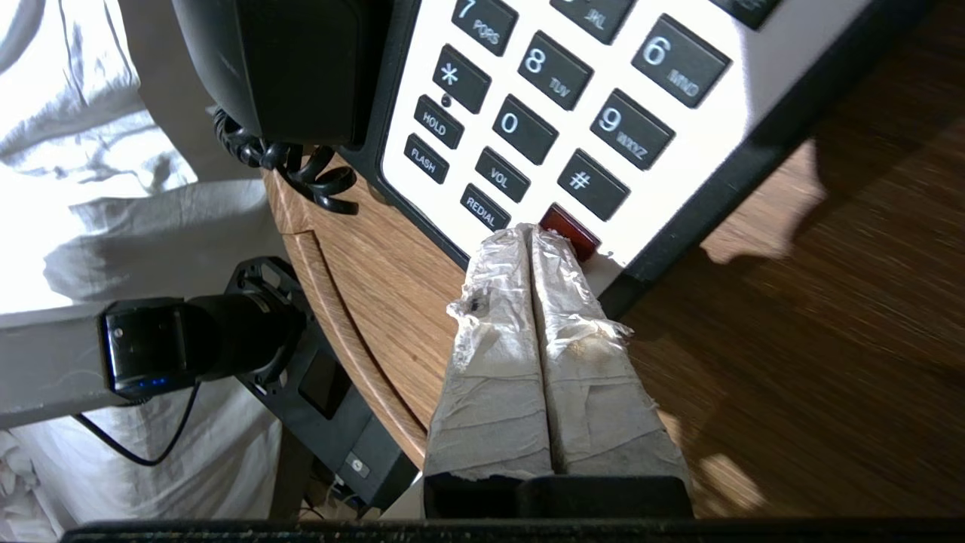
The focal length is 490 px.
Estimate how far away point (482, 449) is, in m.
0.078
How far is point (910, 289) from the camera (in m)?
0.103
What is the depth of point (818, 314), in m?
0.116
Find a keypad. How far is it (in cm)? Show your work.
Pixel: (554, 70)
Endpoints: (526, 50), (582, 91)
Apparent span = sqrt((582 - 526)^2 + (91 - 50)^2) = 69 px
Actual span ≈ 1.5 cm
Depth = focal length * actual span / apparent span = 490 * 1.5 / 69 = 10.7 cm
